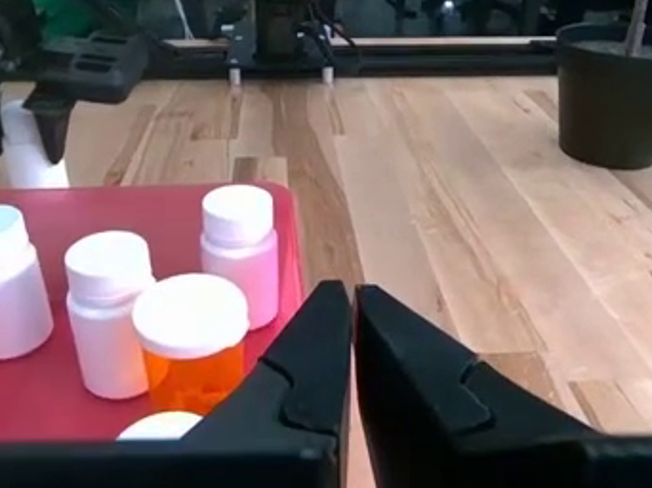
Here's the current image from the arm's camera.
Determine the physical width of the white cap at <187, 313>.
Just about 0.044 m.
